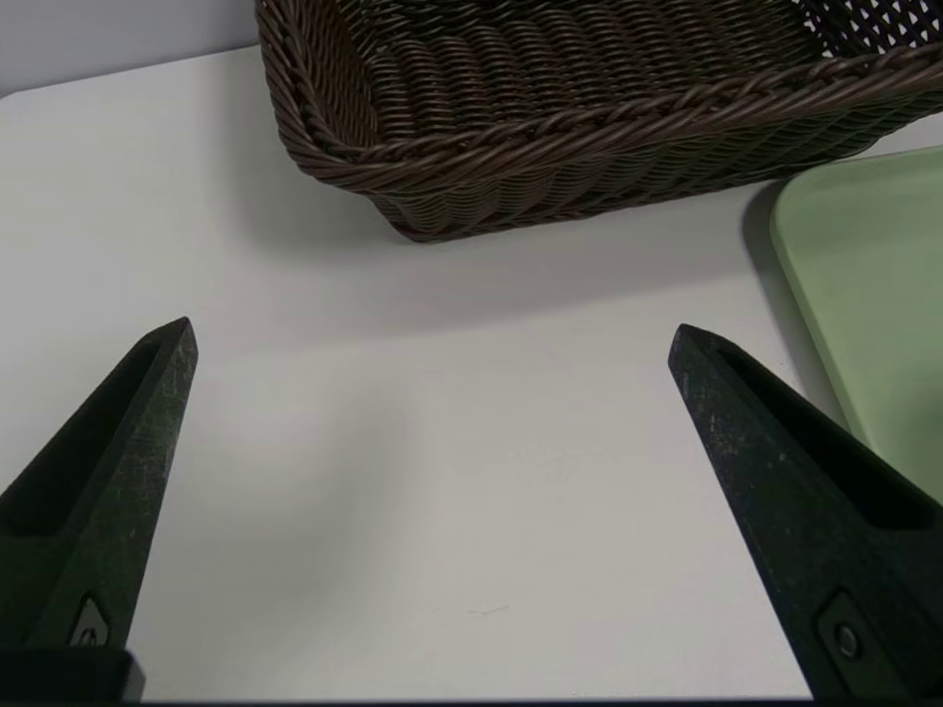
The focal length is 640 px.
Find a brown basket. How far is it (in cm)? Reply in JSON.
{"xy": [498, 135], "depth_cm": 21.8}
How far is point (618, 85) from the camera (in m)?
0.327
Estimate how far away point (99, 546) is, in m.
0.079
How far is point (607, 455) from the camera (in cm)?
26.5
